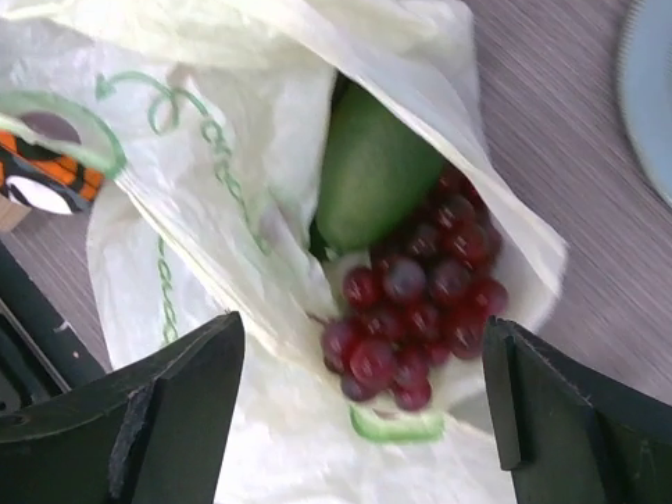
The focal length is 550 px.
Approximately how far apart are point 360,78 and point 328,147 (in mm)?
77

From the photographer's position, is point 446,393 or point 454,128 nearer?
point 454,128

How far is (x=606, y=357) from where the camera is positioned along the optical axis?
30.0 centimetres

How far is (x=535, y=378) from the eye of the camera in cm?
10.2

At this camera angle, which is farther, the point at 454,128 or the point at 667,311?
the point at 667,311

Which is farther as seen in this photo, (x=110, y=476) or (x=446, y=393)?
(x=446, y=393)

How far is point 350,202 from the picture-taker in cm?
24.7

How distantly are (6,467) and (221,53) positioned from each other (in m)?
0.158

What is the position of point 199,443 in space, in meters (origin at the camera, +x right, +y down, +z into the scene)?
(-0.027, 0.038, 0.109)

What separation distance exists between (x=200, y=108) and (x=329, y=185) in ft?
0.219

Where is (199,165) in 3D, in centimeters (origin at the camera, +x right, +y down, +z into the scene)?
(-5.3, -3.4, 21.9)

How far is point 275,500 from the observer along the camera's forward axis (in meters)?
0.278

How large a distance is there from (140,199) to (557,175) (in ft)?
0.750

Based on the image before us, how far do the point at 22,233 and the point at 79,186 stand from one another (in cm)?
12.1

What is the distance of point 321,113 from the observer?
24.1 cm

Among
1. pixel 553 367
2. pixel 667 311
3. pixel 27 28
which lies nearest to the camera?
pixel 553 367

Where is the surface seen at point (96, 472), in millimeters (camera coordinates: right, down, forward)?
(-31, 29, 72)

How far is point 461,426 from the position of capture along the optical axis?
10.46 inches

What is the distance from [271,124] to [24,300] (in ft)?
0.853

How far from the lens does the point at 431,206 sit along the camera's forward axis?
264mm

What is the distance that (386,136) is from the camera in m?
0.240

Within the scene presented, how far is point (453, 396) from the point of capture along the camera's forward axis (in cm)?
27.0

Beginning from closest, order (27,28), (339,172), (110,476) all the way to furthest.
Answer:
(110,476)
(27,28)
(339,172)
